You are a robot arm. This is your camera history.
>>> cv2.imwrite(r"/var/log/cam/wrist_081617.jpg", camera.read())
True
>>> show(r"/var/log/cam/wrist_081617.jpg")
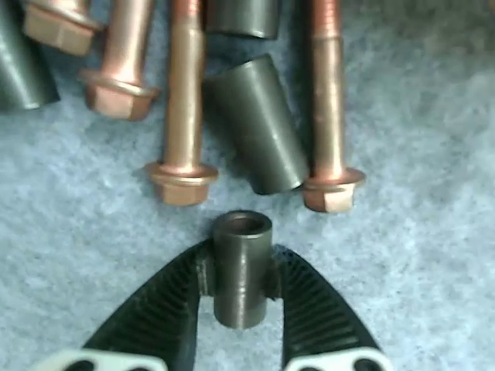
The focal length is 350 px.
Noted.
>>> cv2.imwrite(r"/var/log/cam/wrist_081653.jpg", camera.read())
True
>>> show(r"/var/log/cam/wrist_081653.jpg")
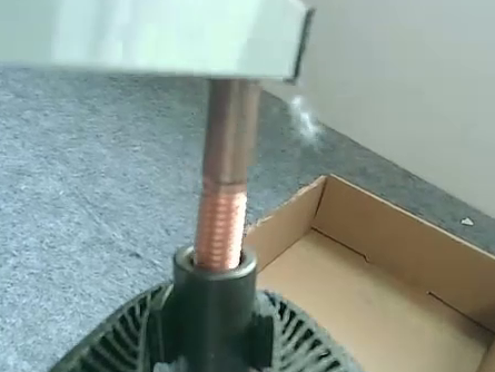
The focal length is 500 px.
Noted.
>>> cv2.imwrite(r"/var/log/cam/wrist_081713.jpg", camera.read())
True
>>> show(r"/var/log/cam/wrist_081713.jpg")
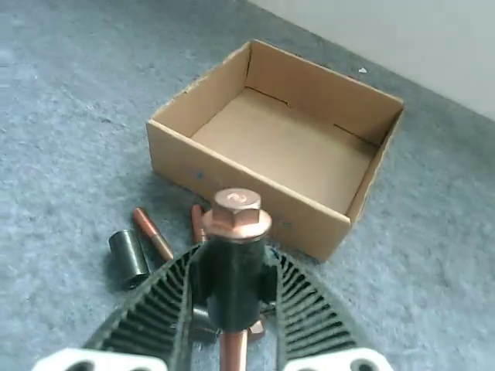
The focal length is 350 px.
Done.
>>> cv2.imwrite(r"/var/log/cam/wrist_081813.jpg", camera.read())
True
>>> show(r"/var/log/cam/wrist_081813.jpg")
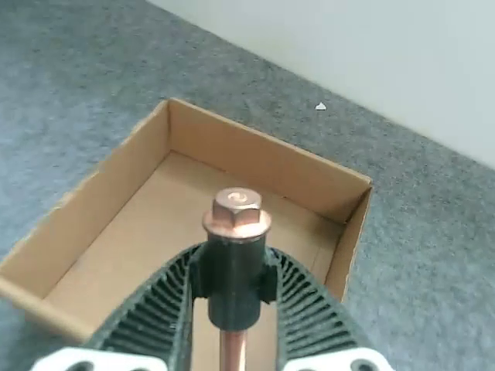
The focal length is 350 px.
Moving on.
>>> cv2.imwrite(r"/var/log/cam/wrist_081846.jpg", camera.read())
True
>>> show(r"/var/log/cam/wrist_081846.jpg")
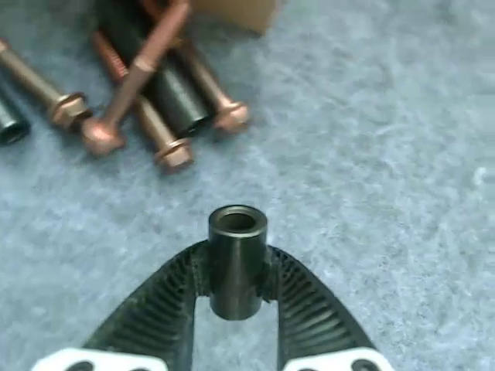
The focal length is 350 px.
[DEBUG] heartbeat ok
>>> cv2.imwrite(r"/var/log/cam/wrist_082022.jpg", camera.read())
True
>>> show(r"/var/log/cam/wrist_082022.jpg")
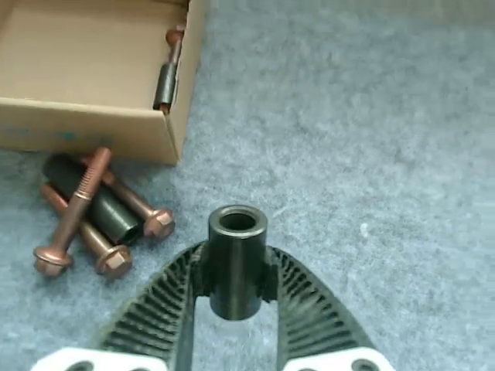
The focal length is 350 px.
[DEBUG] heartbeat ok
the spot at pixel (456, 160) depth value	10 inches.
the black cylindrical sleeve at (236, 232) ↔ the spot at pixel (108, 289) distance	5 inches.
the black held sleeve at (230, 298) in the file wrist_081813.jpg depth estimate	4 inches.
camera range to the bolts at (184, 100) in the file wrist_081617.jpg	3 inches.
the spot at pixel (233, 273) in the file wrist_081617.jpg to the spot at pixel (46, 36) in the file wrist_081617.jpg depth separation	1 inch.
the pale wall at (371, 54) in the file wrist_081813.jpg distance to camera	13 inches.
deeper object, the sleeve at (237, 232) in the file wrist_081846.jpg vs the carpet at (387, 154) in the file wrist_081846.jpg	The carpet.
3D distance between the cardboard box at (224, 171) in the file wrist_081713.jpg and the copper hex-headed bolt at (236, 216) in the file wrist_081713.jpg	5 inches.
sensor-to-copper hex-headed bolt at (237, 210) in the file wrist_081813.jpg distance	4 inches.
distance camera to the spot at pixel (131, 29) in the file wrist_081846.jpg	6 inches.
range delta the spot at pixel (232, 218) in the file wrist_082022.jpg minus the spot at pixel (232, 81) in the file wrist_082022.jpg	-6 inches.
